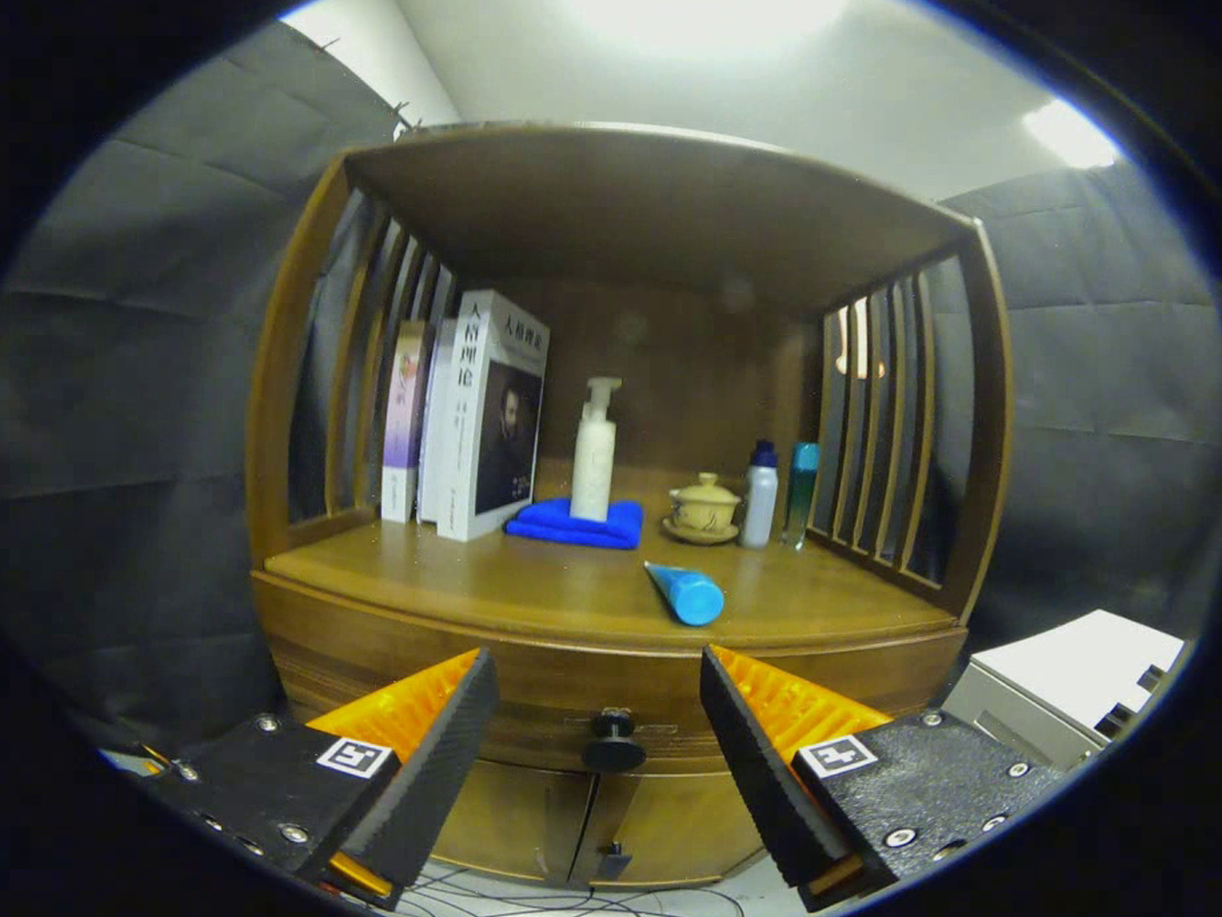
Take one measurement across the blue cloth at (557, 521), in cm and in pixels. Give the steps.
True size ≈ 13.6 cm
Edges: (511, 520), (642, 525)
Apparent size = sqrt((642 - 511)^2 + (525 - 520)^2) = 131 px
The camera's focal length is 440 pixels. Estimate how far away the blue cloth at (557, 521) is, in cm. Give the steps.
Distance from the camera = focal length * true size / apparent size = 440 * 13.6 / 131 = 45.7 cm
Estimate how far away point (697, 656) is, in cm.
22.4
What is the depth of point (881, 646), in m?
0.22
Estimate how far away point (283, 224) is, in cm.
63.7
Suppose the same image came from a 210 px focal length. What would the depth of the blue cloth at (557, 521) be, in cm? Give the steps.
Distance from the camera = focal length * true size / apparent size = 210 * 13.6 / 131 = 21.8 cm
